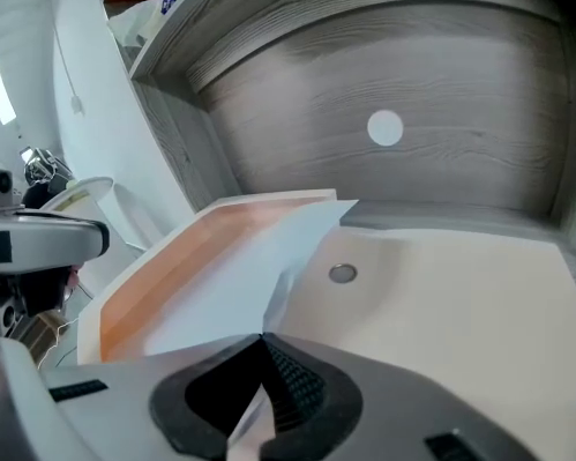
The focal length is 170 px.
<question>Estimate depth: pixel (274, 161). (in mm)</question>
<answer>Approximately 328 millimeters.</answer>
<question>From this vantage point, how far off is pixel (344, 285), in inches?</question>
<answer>Approximately 6.4 inches.</answer>
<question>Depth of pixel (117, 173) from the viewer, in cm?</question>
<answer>Approximately 73.0 centimeters.</answer>
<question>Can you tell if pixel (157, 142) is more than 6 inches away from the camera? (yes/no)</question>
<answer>Yes.</answer>
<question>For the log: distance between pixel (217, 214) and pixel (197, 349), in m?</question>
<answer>Approximately 0.235 meters.</answer>
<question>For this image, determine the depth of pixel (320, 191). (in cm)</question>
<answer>Approximately 22.7 centimeters.</answer>
